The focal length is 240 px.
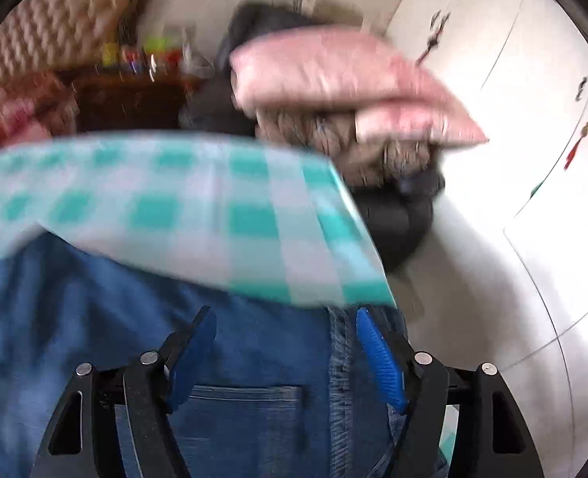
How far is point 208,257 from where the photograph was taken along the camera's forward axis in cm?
22.5

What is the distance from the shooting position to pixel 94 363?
0.11 m

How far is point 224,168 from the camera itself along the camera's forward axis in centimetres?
32.9

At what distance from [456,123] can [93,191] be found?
92.0 cm

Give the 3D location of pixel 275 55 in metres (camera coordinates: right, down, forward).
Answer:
(-0.043, -0.466, 0.489)

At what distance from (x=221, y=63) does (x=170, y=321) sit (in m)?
1.08

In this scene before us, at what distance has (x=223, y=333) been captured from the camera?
0.15 m

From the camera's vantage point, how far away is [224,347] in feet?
0.47

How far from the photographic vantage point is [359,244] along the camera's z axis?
0.30 meters

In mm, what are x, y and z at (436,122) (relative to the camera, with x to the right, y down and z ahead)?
(437, -360, 593)

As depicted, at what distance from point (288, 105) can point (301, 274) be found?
452 millimetres

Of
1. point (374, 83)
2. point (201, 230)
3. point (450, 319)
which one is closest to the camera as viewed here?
point (201, 230)

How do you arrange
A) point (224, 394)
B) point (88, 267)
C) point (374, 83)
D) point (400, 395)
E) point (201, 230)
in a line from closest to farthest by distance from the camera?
point (400, 395) → point (224, 394) → point (88, 267) → point (201, 230) → point (374, 83)

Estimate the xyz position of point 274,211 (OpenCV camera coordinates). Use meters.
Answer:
(-0.024, -0.035, 0.301)

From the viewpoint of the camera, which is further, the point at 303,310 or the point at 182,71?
the point at 182,71

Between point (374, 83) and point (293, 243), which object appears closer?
point (293, 243)

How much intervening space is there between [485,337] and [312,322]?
2.674 feet

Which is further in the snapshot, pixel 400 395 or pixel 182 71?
pixel 182 71

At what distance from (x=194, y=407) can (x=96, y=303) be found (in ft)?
0.35

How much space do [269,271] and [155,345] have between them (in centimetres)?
13.2

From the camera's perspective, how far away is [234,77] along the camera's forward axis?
0.71 m

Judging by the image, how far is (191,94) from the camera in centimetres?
77.0

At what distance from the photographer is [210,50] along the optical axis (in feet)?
2.78
